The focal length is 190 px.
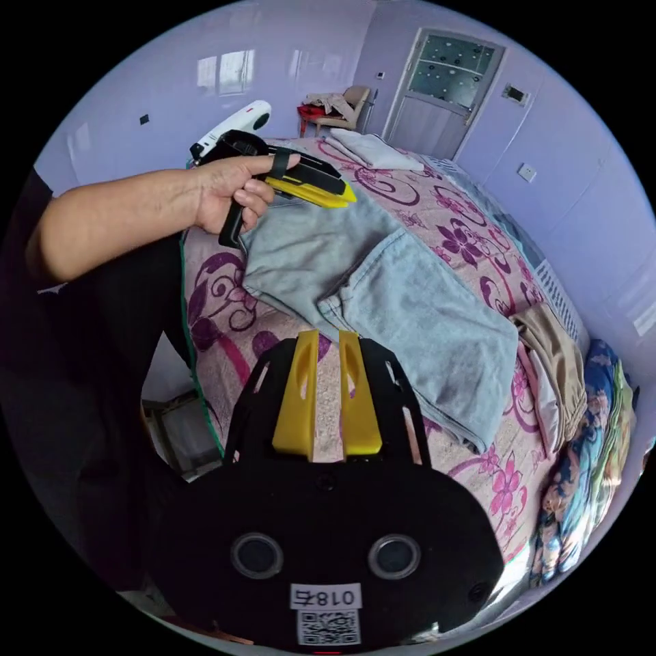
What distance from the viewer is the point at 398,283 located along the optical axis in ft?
0.944

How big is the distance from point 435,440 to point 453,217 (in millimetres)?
579

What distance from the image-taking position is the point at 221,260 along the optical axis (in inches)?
9.91

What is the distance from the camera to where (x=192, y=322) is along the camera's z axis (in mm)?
241

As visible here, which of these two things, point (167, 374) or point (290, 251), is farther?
point (167, 374)

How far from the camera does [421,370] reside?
245mm

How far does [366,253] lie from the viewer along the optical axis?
0.286 m

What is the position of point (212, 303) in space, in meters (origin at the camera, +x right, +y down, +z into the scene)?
(-0.164, -0.045, 0.237)

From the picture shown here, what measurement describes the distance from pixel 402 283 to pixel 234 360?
0.873ft

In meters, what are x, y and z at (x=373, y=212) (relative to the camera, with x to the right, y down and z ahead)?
(0.084, -0.243, 0.330)

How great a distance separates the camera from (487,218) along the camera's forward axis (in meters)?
0.542

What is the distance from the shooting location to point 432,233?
0.376 meters

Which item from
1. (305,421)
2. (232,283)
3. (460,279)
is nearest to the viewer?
(305,421)

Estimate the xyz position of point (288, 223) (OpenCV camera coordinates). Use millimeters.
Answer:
(-73, -191, 293)

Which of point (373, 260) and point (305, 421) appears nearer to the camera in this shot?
point (305, 421)

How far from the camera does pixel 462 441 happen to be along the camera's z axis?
0.215m

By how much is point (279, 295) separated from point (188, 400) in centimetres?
67.6

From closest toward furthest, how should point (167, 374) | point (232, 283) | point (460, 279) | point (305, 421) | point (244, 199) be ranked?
point (305, 421)
point (244, 199)
point (232, 283)
point (460, 279)
point (167, 374)

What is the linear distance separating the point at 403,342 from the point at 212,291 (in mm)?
279

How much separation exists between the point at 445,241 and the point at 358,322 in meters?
0.330

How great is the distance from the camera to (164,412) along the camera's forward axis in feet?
1.846

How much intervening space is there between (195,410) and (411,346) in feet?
2.583
